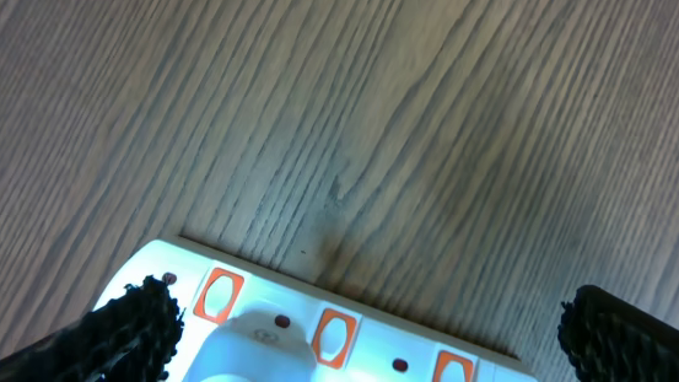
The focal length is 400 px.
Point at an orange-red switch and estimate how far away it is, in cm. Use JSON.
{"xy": [225, 281], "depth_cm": 17.9}
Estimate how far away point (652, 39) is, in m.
0.209
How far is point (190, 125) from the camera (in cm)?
21.1
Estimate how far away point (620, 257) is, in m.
0.196
